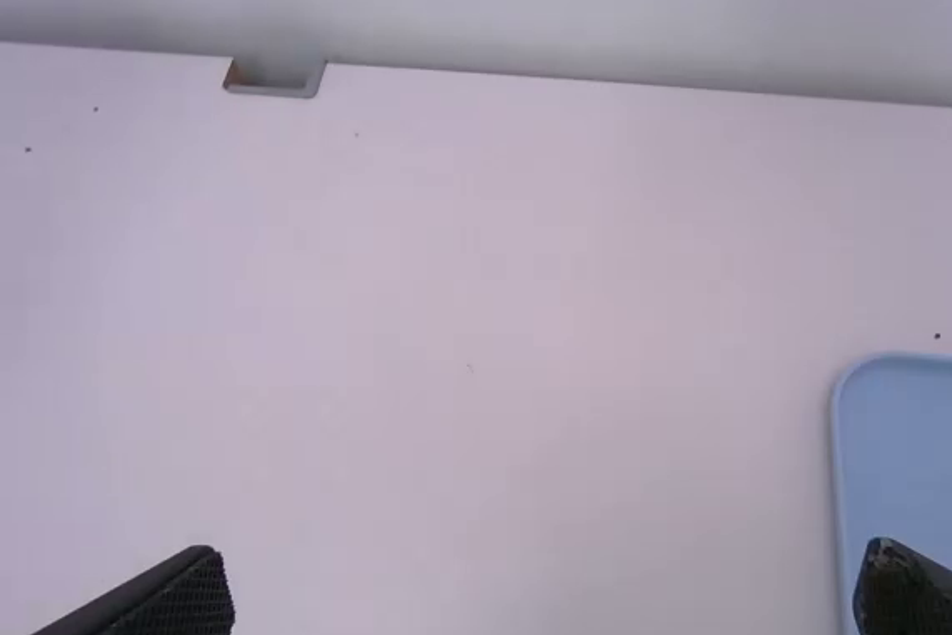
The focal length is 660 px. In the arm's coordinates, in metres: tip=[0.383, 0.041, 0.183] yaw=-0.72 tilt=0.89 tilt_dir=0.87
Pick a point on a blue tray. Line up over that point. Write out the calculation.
Blue tray: at (951, 445)
Going straight down, the gripper lands at: (554, 623)
Offset right in the image ~ 0.199 m
Offset up in the image ~ 0.080 m
Image right, in the arm's axes = (cos(yaw), sin(yaw)) = (cos(-0.72), sin(-0.72)) = (0.752, -0.659)
Image up, in the arm's axes = (-sin(yaw), cos(yaw)) = (0.659, 0.752)
Move = offset right * image right + offset up * image up = 0.199 * (0.752, -0.659) + 0.080 * (0.659, 0.752) = (0.202, -0.071) m
New position = tip + move = (0.383, 0.041) + (0.202, -0.071) = (0.585, -0.030) m
Distance to move = sqrt(0.202**2 + (-0.071)**2) = 0.214 m
Already lined up (within 0.02 m)? 0.214 >= 0.02, so no
